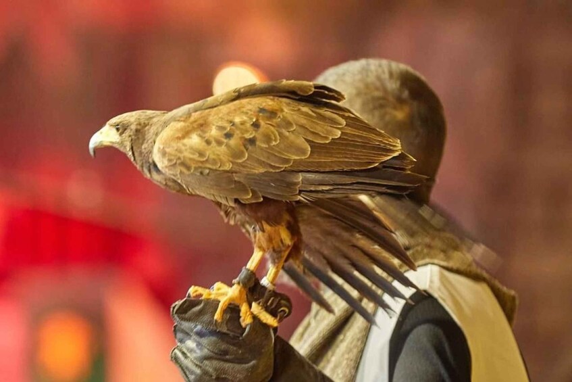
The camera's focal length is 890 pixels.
* **the falconry glove at (236, 345) camera range (cm):** 114.0
* **width across the falconry glove at (236, 345) (cm):** 13.3
